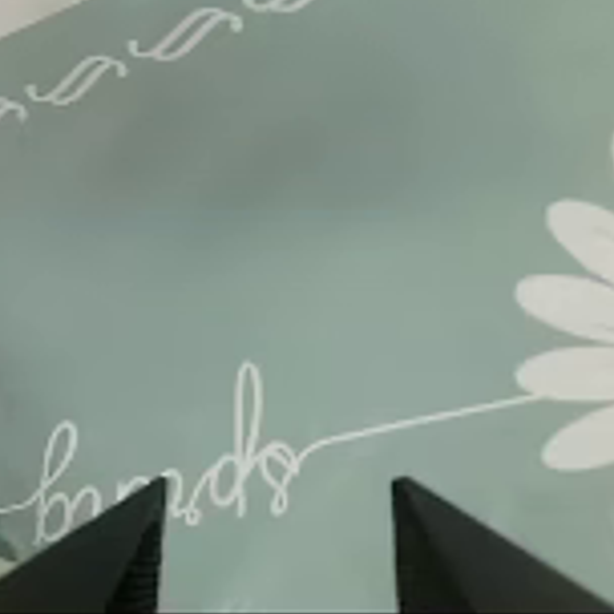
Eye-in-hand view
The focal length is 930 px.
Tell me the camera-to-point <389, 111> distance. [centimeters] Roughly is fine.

24 cm

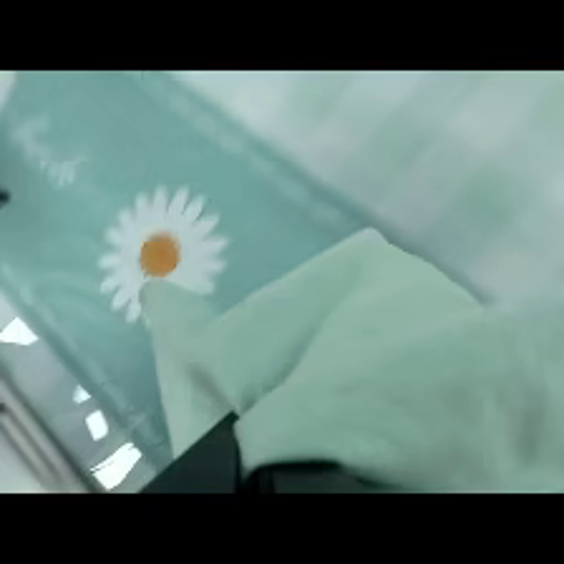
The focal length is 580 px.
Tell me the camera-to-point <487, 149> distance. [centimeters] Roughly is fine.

39 cm

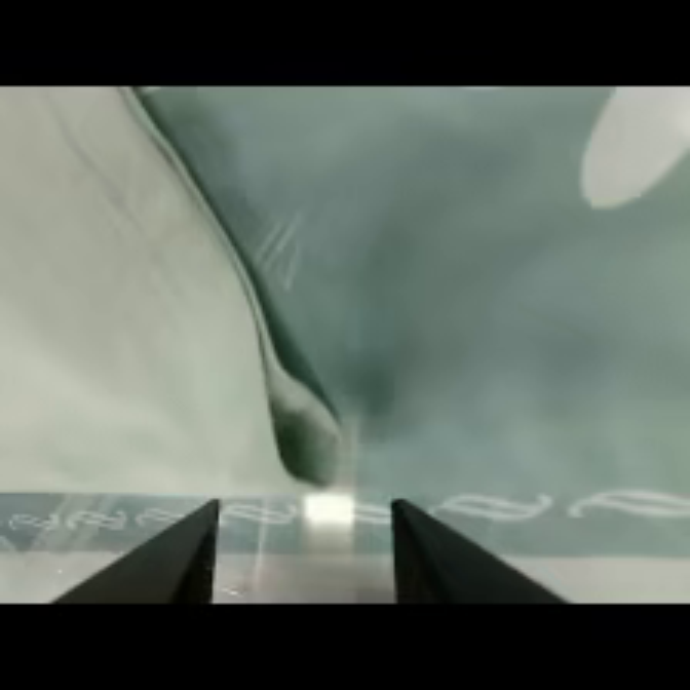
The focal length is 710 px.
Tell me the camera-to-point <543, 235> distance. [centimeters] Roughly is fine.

13 cm

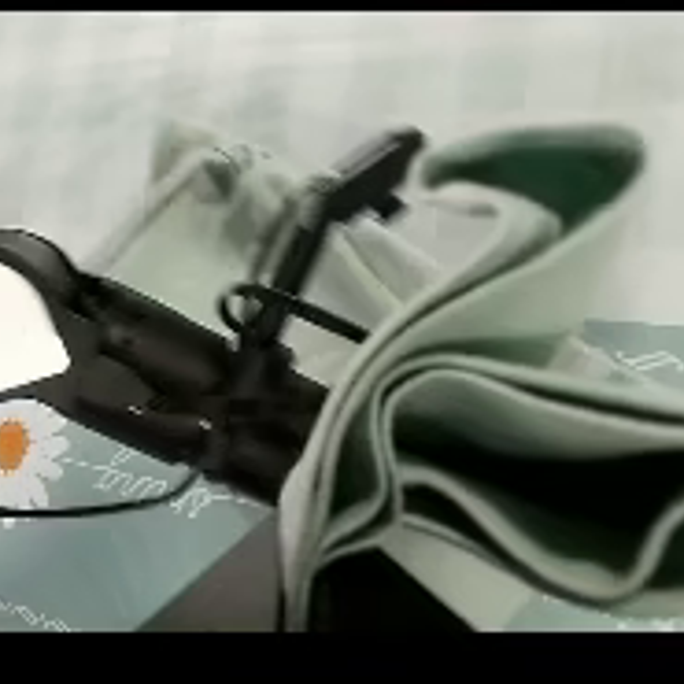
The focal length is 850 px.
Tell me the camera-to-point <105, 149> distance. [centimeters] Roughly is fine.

64 cm

